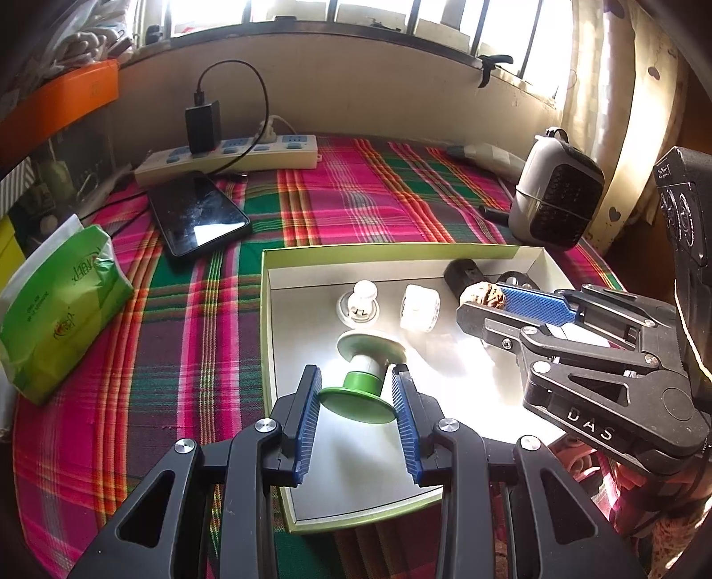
1. Seen from the camera, which is farther off, the dark phone or the plaid cloth? Reply in plain English.
That would be the plaid cloth.
2. what is distance of the power strip to the camera
Reply in plain English.
Roughly 27.6 cm.
3. Do you know how wide the white roll is? Reply in plain English.
My estimate is 2.4 cm.
4. If you stretched a string from the white knob @ (358, 301) straight to the shallow box @ (392, 257), how long would it be? Reply in plain English.
It comes to 4.5 cm.
